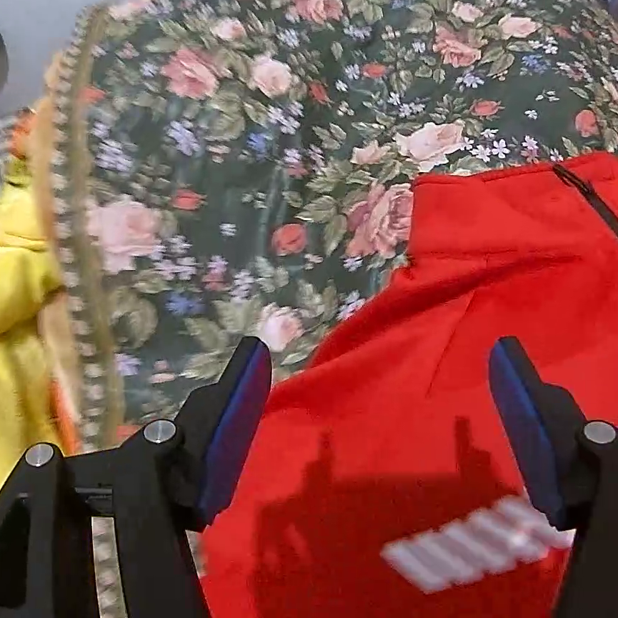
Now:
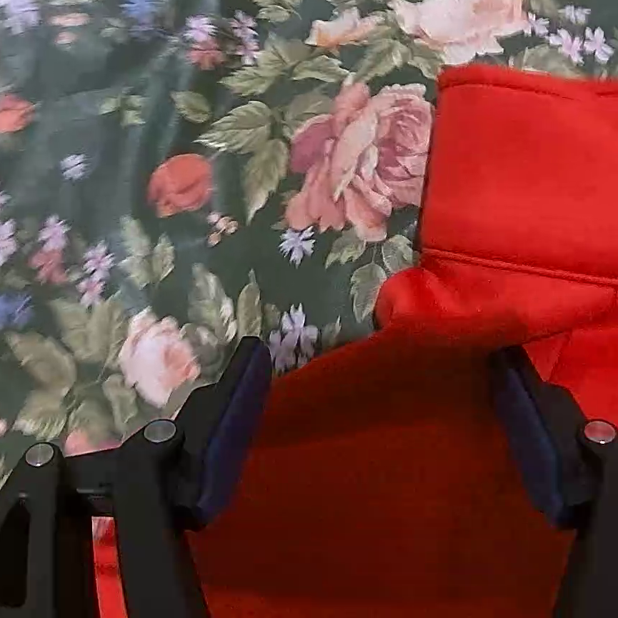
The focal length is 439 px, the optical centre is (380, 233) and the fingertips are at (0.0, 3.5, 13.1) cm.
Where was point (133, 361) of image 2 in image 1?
[264, 330]
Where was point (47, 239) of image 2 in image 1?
[213, 267]
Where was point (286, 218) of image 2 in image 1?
[347, 252]
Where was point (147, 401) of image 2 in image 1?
[272, 352]
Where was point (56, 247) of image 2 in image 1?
[218, 272]
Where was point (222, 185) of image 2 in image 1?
[312, 239]
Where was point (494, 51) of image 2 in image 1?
[443, 162]
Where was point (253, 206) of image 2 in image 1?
[329, 248]
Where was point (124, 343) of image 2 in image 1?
[258, 321]
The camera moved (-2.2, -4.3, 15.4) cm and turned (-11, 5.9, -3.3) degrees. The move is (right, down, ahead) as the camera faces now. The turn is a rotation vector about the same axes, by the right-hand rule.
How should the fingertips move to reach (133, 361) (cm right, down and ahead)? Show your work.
Same point in image 1: (264, 330)
Lens distortion: too large to triangulate
Estimated depth ≈ 14.4 cm
Right of the camera ≈ -9.5 cm
Down from the camera ≈ 4.9 cm
From the fingertips = (right, down, depth) - fingertips = (-9.5, 4.9, 14.4) - (0.0, 3.5, 13.1) = (-9.5, 1.4, 1.3) cm
Between the fingers? no
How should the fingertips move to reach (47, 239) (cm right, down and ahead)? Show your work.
Same point in image 1: (213, 267)
Lens distortion: too large to triangulate
Estimated depth ≈ 13.6 cm
Right of the camera ≈ -13.1 cm
Down from the camera ≈ 0.2 cm
From the fingertips = (right, down, depth) - fingertips = (-13.1, 0.2, 13.6) - (0.0, 3.5, 13.1) = (-13.1, -3.3, 0.5) cm
Between the fingers? no
